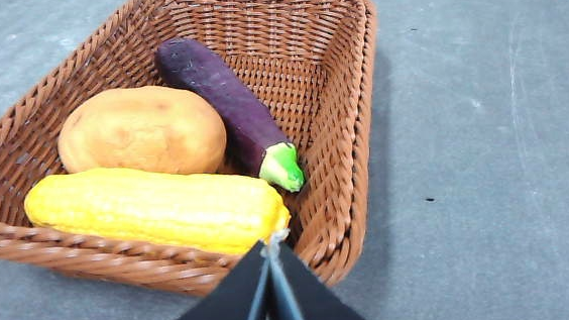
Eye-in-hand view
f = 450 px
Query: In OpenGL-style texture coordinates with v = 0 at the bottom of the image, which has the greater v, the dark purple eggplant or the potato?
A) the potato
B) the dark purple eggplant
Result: B
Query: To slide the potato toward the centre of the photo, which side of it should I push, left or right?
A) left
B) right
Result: A
